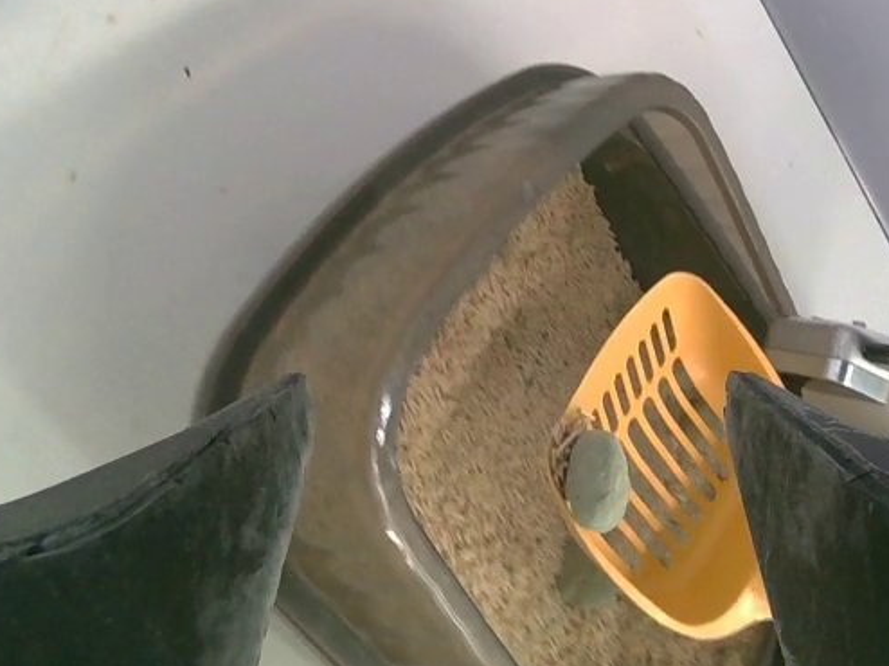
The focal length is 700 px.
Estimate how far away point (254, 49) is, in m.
0.29
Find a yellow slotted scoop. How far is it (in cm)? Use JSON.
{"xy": [679, 553], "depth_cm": 25.2}
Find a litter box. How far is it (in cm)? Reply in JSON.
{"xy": [391, 256], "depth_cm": 21.2}
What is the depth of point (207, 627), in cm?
10.1
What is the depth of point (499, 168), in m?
0.23
